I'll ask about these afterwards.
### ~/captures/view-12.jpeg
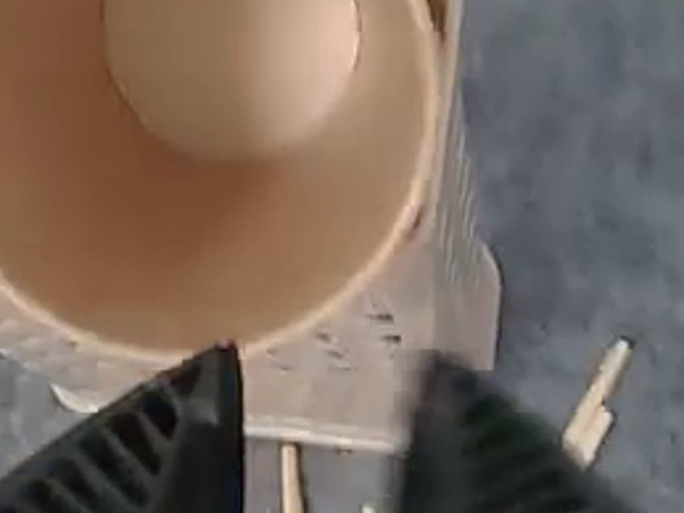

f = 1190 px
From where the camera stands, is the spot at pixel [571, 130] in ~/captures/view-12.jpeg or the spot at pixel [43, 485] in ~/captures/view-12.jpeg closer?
The spot at pixel [43, 485] in ~/captures/view-12.jpeg sits closer.
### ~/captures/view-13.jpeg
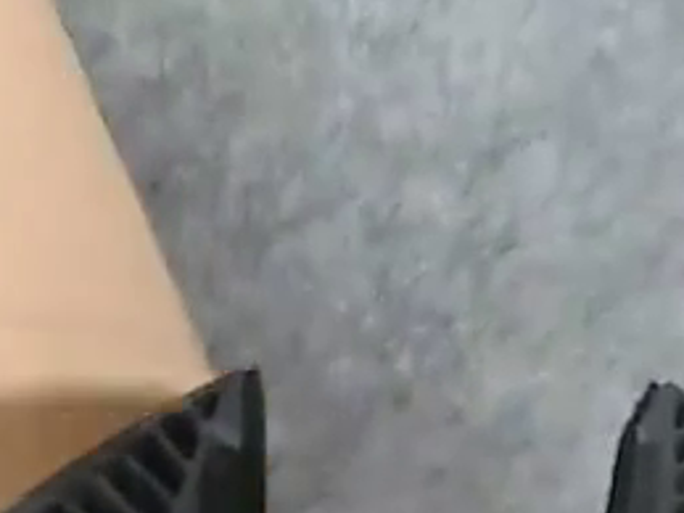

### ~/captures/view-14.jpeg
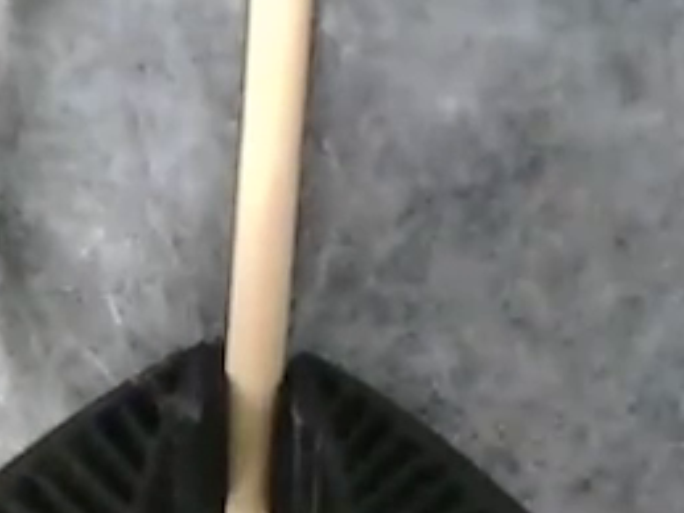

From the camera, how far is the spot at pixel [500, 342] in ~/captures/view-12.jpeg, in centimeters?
The spot at pixel [500, 342] in ~/captures/view-12.jpeg sits about 37.8cm away.
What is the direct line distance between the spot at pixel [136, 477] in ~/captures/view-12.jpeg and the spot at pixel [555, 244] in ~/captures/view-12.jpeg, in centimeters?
Estimated: 29.1cm.
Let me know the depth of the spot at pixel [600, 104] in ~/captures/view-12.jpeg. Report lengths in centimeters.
It's about 40.3cm away.
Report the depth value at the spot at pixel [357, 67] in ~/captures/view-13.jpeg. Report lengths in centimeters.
It's 21.9cm away.
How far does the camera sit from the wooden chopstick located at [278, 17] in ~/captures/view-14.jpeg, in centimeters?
11.2cm or so.
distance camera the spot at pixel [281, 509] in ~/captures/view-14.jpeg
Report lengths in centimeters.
That's 11.5cm.
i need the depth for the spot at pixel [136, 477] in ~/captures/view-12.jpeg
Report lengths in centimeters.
Around 11.1cm.
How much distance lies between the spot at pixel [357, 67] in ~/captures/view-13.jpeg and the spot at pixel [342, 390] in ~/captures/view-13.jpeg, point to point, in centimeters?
~6.3cm
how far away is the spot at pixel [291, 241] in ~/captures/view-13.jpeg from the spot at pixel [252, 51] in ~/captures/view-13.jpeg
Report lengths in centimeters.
About 3.8cm.
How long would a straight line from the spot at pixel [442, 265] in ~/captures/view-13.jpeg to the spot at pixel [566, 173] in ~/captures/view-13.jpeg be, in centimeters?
They're about 3.6cm apart.
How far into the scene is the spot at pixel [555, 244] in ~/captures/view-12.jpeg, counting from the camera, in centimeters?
I'd say 38.7cm.
